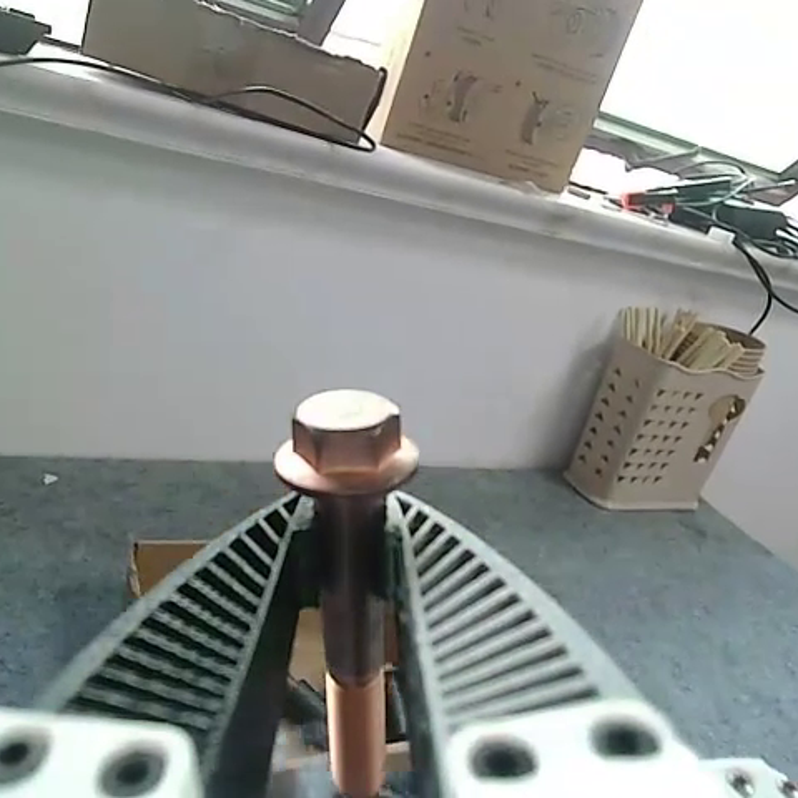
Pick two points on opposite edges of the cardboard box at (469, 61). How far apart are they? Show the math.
Actual span ≈ 17.0 cm
Opposite edges: (392, 40), (601, 97)
Span in the image = √((601 − 392)² + (97 − 40)²) = 217 px
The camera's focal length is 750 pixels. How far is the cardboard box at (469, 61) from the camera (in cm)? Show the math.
Depth = focal length × actual span / span in the image = 750 × 17.0 / 217 = 58.8 cm
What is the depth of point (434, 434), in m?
0.669
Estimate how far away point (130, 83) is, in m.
0.429
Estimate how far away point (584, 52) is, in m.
0.564
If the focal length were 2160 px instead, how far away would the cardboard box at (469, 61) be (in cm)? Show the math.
Depth = focal length × actual span / span in the image = 2160 × 17.0 / 217 = 169.2 cm
